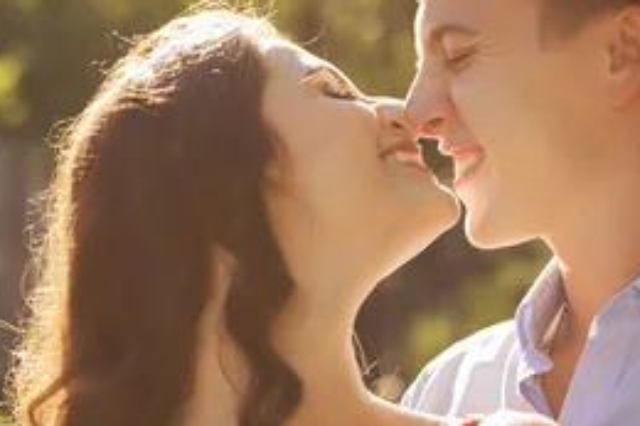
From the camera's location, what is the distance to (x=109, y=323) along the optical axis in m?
2.90

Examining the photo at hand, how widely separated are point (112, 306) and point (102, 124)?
267 mm

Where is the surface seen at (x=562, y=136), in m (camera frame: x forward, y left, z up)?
(3.01, -0.37, 0.12)

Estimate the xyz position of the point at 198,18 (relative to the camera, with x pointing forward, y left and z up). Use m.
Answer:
(3.06, 0.19, 0.30)

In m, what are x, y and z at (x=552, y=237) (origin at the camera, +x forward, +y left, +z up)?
(3.09, -0.36, -0.04)

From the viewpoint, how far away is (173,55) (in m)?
2.91

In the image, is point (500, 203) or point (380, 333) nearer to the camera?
point (500, 203)

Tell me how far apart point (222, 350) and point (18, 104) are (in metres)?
22.0

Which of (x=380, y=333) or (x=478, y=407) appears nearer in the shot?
(x=478, y=407)

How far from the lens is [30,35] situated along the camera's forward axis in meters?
29.3

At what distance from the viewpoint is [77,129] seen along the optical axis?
3039 mm

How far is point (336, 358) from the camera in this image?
9.45 feet

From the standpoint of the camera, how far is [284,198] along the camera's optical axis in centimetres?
285

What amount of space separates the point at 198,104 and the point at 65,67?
26.0 m

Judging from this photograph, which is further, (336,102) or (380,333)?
(380,333)

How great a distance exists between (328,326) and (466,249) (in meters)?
8.94

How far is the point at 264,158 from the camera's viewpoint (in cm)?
282

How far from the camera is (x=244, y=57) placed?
288cm

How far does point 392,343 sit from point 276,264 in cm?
2015

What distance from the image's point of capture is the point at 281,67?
2888mm

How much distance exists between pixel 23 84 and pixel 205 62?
976 inches
